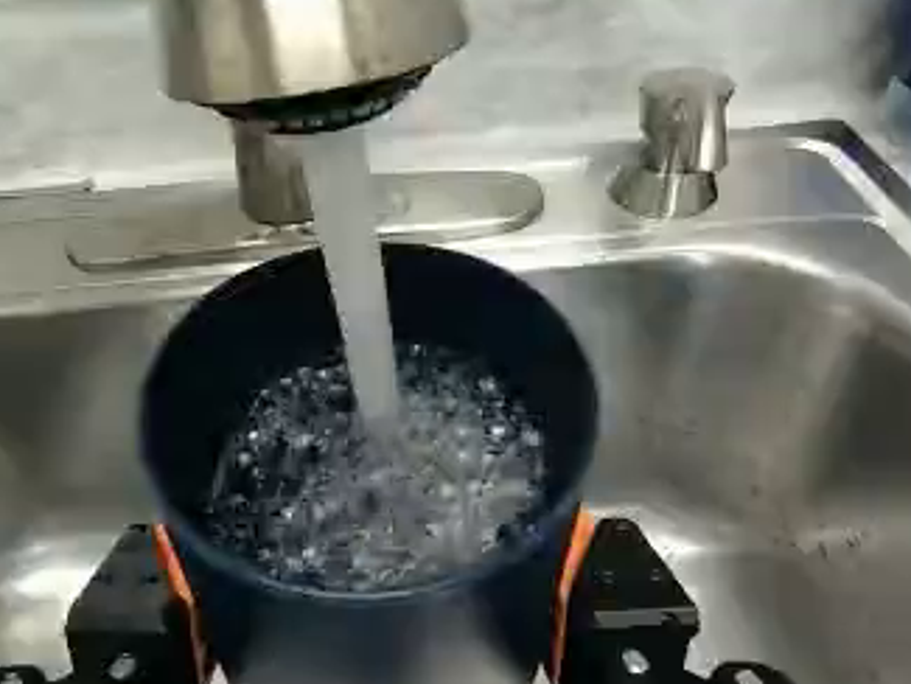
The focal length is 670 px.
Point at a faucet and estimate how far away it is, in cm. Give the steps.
Pixel: (668, 178)
Opposite edges: (643, 135), (724, 155)
Apparent size = √((724 - 643)² + (155 - 135)²) = 83 px
Real size ≈ 3.9 cm
Distance from the camera = focal length · real size / apparent size = 670 · 3.9 / 83 = 31.5 cm
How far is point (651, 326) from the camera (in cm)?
35.0
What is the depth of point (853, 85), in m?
0.39
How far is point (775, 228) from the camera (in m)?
0.33
